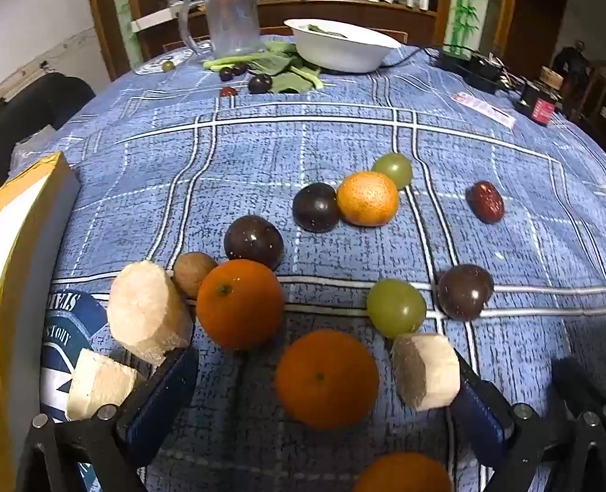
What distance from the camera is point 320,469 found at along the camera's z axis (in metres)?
0.081

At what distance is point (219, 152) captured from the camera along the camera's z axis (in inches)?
8.00

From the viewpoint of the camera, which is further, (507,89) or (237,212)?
(507,89)

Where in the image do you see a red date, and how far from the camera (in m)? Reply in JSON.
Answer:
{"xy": [485, 201], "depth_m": 0.148}

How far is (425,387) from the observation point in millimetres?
76

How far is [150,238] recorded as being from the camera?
152 millimetres

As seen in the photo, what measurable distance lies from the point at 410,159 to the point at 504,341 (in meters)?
0.140

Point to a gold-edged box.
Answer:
(5,281)

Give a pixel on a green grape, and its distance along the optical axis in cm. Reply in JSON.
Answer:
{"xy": [395, 307], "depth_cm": 10.3}

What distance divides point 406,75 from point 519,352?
1.176 feet

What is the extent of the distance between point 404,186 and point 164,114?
0.788ft

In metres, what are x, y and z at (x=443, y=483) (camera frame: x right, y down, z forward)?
(0.043, 0.073, 0.056)

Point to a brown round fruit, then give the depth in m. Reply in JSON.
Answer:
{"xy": [193, 274], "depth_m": 0.115}

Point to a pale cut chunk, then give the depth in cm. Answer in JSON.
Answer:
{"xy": [427, 370], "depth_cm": 7.9}

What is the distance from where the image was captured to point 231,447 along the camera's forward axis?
0.086 meters

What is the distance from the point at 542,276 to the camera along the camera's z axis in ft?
0.415

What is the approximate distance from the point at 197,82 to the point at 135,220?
0.873 feet

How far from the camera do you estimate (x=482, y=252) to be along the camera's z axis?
14.0 centimetres

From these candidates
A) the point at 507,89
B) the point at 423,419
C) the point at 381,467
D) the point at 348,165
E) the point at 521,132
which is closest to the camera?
the point at 381,467

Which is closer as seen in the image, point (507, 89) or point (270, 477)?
point (270, 477)

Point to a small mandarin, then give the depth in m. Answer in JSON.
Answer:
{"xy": [367, 198], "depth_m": 0.133}

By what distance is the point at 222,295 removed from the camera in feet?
0.318

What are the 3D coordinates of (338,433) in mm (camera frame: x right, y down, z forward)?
(13, 72, 90)
